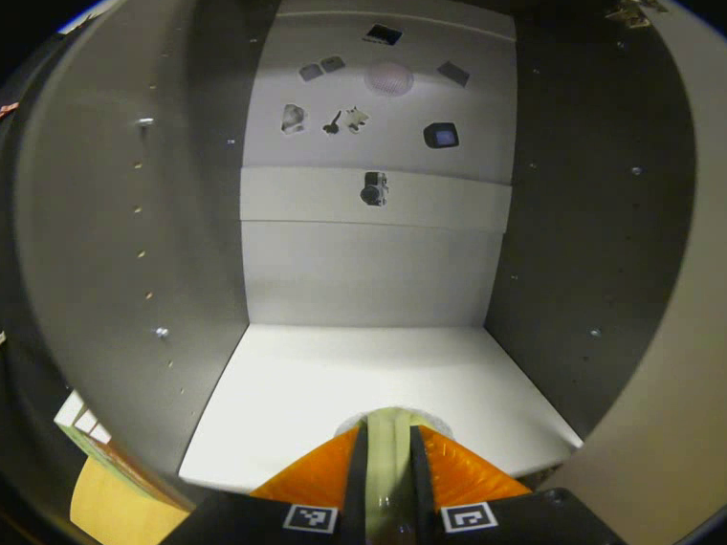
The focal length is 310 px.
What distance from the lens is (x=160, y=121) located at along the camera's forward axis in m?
0.155

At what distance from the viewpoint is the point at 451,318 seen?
437 mm

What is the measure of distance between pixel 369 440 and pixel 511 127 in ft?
1.428

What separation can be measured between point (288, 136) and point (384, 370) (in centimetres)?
34.5

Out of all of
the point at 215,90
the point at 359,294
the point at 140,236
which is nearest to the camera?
the point at 140,236

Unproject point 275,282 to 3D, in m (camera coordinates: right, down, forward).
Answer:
(-0.120, 0.015, 0.401)

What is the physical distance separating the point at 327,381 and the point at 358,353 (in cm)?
7.0

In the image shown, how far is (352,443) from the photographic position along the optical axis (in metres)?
0.113

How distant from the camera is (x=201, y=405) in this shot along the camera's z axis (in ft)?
0.767

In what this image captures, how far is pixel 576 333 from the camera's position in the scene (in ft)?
0.771

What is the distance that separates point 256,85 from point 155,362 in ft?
1.257

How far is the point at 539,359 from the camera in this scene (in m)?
0.290

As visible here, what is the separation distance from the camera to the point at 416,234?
38.9cm

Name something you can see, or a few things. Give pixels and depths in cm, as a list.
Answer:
- pale cabinet (369, 260): 39.9 cm

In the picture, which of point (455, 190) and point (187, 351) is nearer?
point (187, 351)

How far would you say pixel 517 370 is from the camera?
1.064 ft

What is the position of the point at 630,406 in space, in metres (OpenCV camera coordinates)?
(0.192, 0.109, 0.137)

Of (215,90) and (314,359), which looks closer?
(215,90)
